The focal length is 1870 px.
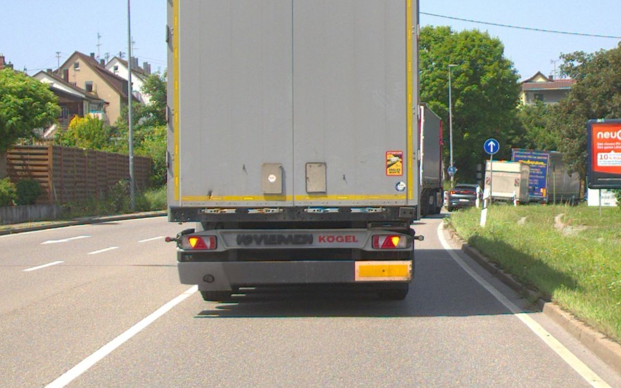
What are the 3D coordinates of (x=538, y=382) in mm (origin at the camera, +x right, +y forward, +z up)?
(1646, 13467, -1347)

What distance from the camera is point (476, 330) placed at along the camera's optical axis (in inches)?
708

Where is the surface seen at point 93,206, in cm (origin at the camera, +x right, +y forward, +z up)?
(-657, 5698, -37)

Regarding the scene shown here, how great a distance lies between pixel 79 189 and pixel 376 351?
41.8m

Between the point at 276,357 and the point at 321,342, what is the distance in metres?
1.45

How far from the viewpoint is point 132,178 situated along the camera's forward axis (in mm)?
65851

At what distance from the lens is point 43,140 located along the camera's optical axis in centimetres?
5740

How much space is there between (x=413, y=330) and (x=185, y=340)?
2473 mm

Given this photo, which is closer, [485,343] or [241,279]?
[485,343]

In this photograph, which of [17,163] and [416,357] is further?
[17,163]

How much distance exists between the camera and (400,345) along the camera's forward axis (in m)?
16.2

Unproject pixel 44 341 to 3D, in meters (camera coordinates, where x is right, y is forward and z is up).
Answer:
(-2.33, 16.53, -1.29)

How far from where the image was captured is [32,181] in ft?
170

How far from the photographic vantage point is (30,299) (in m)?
21.7

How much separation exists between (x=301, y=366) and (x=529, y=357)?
1925 mm

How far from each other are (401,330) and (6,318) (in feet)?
13.4

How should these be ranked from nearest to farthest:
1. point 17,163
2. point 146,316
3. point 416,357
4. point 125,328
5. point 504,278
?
1. point 416,357
2. point 125,328
3. point 146,316
4. point 504,278
5. point 17,163

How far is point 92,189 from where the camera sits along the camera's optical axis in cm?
5863

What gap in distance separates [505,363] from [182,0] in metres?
5.43

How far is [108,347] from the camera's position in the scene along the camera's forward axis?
16.0 meters

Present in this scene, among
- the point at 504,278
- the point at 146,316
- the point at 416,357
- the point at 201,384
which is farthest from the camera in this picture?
the point at 504,278

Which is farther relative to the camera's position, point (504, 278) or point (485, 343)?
point (504, 278)

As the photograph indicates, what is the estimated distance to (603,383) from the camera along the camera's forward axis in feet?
43.9
